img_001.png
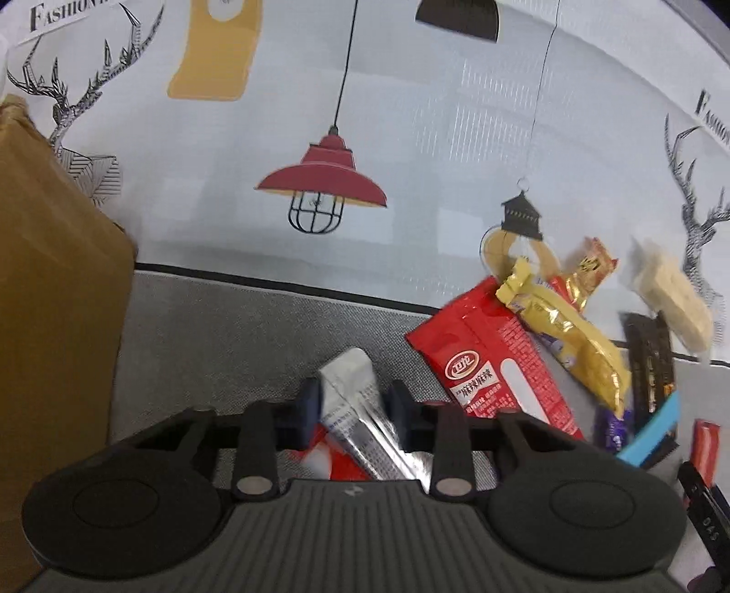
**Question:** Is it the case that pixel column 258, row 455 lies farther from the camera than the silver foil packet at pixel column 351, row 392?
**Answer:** No.

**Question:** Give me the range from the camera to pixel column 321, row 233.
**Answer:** The range from the camera to pixel column 321, row 233 is 19.5 centimetres.

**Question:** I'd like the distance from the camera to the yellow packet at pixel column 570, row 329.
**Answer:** In this image, the depth of the yellow packet at pixel column 570, row 329 is roughly 17.0 centimetres.

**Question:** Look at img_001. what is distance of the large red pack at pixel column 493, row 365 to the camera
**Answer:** From where the picture was taken, the large red pack at pixel column 493, row 365 is about 17.3 centimetres away.

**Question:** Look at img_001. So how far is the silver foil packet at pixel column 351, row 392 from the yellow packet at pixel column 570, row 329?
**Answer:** A string stretched from the silver foil packet at pixel column 351, row 392 to the yellow packet at pixel column 570, row 329 would measure 13.0 centimetres.

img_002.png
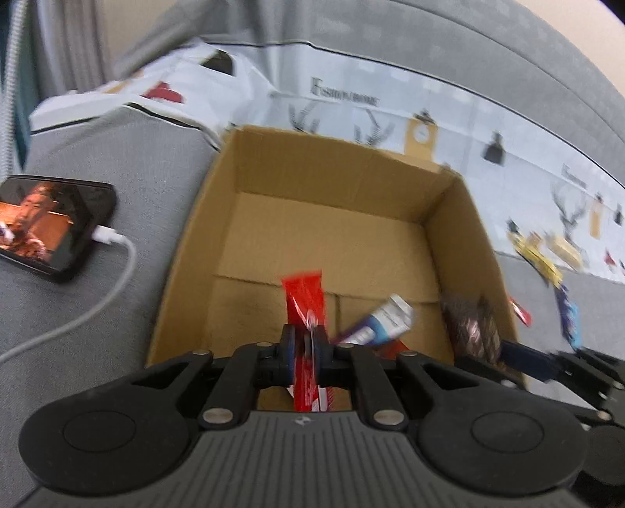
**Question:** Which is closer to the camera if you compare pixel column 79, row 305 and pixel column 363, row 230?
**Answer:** Of pixel column 79, row 305 and pixel column 363, row 230, the lower depth value goes to pixel column 79, row 305.

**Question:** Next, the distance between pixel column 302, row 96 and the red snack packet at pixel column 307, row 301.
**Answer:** From pixel column 302, row 96 to the red snack packet at pixel column 307, row 301 it is 38.4 centimetres.

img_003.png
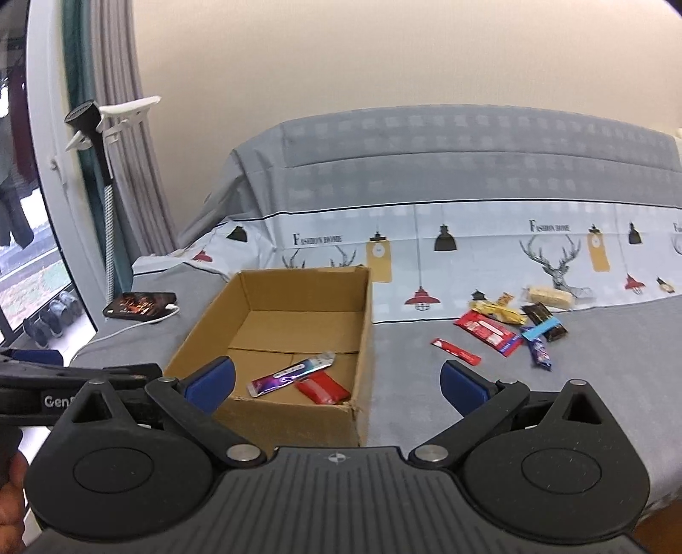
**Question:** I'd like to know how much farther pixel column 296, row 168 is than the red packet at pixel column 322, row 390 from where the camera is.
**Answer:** Depth-wise, pixel column 296, row 168 exceeds the red packet at pixel column 322, row 390 by 32.2 centimetres.

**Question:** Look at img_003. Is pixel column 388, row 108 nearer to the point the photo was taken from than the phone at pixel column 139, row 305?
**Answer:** No.

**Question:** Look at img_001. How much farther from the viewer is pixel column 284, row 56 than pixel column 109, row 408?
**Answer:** Relative to the camera, pixel column 284, row 56 is deeper than pixel column 109, row 408 by 3.5 centimetres.

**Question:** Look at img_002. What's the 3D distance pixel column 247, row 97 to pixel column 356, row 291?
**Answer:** The actual distance between pixel column 247, row 97 and pixel column 356, row 291 is close to 31.6 centimetres.

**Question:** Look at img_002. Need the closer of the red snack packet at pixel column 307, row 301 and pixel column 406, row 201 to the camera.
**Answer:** Of the red snack packet at pixel column 307, row 301 and pixel column 406, row 201, nearest the camera position is the red snack packet at pixel column 307, row 301.

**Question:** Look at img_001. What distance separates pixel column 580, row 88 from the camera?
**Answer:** The estimated depth of pixel column 580, row 88 from the camera is 17.1 centimetres.

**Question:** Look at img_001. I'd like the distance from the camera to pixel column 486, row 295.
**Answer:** The z-distance from the camera to pixel column 486, row 295 is 18.9 centimetres.

